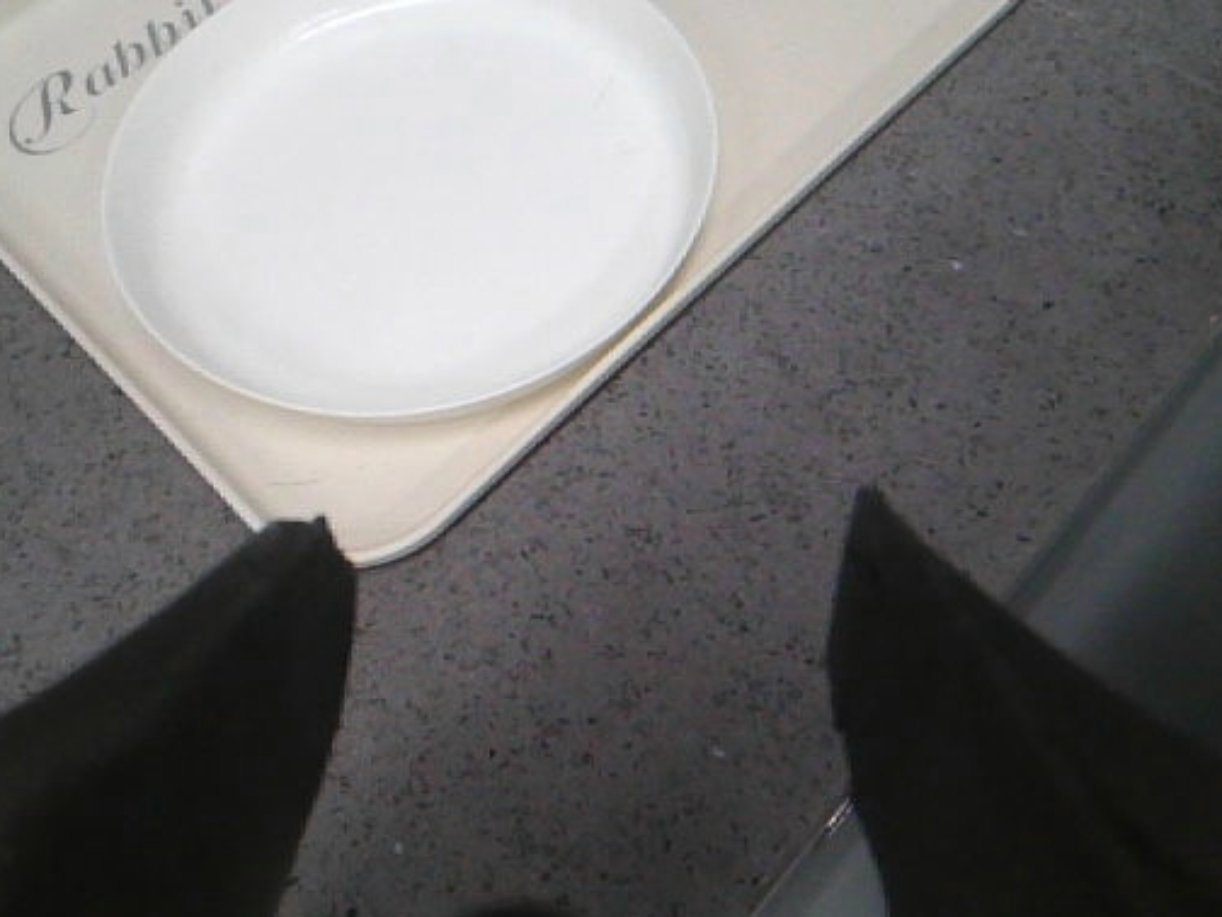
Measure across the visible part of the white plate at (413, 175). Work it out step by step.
Actual size ≈ 18.3 cm
Edges: (105, 179), (714, 179)
Size in pixels = 714 − 105 = 609 px
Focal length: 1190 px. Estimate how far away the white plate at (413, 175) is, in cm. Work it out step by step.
Depth = focal length × actual size ÷ size in pixels = 1190 × 18.3 ÷ 609 = 35.8 cm
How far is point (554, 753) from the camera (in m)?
0.281
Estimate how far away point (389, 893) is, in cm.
26.8
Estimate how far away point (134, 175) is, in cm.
36.6
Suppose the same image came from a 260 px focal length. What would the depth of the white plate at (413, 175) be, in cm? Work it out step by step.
Depth = focal length × actual size ÷ size in pixels = 260 × 18.3 ÷ 609 = 7.8 cm
